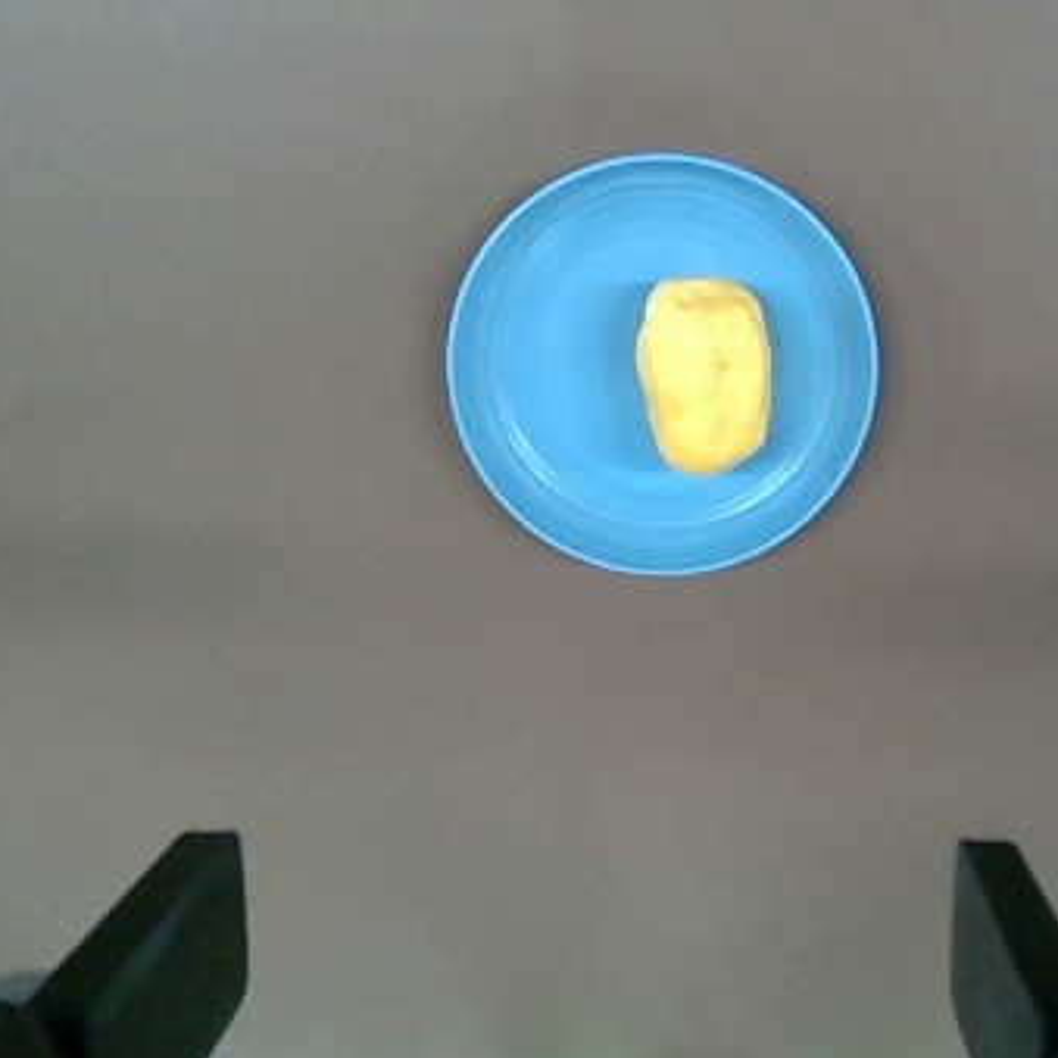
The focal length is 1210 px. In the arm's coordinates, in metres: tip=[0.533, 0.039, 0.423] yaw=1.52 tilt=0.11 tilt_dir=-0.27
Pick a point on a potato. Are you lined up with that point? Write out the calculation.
Potato: pixel (700, 344)
Where the gripper would land: (678, 371)
Offset right in the picture: about 0.009 m
Offset up in the picture: about 0.011 m
Picture right, in the arm's axes = (cos(yaw), sin(yaw)) = (cos(1.52), sin(1.52)) = (0.051, 0.999)
Picture up, in the arm's axes = (-sin(yaw), cos(yaw)) = (-0.999, 0.051)
Move = offset right * picture right + offset up * picture up = 0.009 * (0.051, 0.999) + 0.011 * (-0.999, 0.051) = (-0.011, 0.010) m
Target = tip + move = (0.533, 0.039) + (-0.011, 0.010) = (0.522, 0.049) m
Distance to move = sqrt((-0.011)^2 + 0.010^2) = 0.015 m
Lined up (within 0.02 m)? 0.015 < 0.02, so yes
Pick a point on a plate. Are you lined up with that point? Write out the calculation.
Plate: pixel (547, 404)
Where the gripper would land: (678, 371)
Offset right in the picture: about -0.064 m
Offset up in the picture: about -0.024 m
Picture right, in the arm's axes = (cos(yaw), sin(yaw)) = (cos(1.52), sin(1.52)) = (0.051, 0.999)
Picture up, in the arm's axes = (-sin(yaw), cos(yaw)) = (-0.999, 0.051)
Move = offset right * picture right + offset up * picture up = -0.064 * (0.051, 0.999) + (-0.024) * (-0.999, 0.051) = (0.021, -0.065) m
Target = tip + move = (0.533, 0.039) + (0.021, -0.065) = (0.554, -0.026) m
Distance to move = sqrt(0.021^2 + (-0.065)^2) = 0.068 m
Lined up (within 0.02 m)? 0.068 >= 0.02, so no
